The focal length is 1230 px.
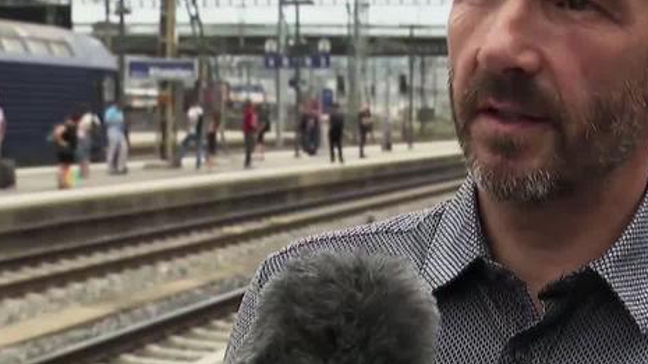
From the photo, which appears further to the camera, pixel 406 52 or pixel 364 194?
pixel 406 52

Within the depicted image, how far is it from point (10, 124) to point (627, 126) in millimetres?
28284

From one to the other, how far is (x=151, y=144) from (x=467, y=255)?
44.6m

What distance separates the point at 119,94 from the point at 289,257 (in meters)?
30.6

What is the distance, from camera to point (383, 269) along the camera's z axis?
1.21 metres

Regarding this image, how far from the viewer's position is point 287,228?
19568 millimetres

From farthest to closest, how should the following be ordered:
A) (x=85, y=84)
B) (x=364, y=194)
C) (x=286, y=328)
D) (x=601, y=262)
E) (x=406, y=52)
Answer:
1. (x=406, y=52)
2. (x=85, y=84)
3. (x=364, y=194)
4. (x=601, y=262)
5. (x=286, y=328)

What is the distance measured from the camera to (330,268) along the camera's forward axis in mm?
1199

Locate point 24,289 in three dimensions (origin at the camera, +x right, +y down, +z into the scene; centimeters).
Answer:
(-305, 109, 1259)

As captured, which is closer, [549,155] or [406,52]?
[549,155]

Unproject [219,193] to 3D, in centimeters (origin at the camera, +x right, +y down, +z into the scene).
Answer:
(-199, 21, 2343)

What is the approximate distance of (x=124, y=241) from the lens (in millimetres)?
16840

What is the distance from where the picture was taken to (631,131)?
1601mm

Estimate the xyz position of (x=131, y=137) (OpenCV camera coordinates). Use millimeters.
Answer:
(-8454, -1968, 54095)

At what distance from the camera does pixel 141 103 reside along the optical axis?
78.4 meters

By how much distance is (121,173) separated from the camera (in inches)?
1044

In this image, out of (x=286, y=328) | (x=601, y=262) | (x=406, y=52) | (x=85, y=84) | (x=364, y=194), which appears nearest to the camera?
(x=286, y=328)

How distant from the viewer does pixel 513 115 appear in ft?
5.07

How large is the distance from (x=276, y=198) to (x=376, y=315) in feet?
78.2

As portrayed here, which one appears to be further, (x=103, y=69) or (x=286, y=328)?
(x=103, y=69)

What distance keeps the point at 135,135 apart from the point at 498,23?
5577 centimetres

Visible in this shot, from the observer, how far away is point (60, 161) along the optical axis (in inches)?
862

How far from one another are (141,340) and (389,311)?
9.06 metres
